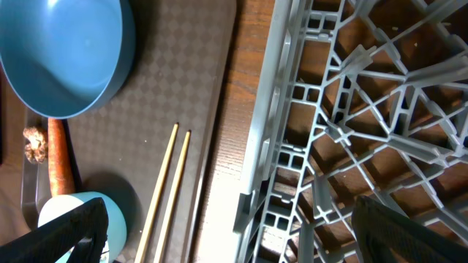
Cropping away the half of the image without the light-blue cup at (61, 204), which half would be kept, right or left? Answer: Left.
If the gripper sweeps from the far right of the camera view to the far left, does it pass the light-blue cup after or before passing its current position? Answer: After.
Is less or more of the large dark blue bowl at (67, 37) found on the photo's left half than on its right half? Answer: More.
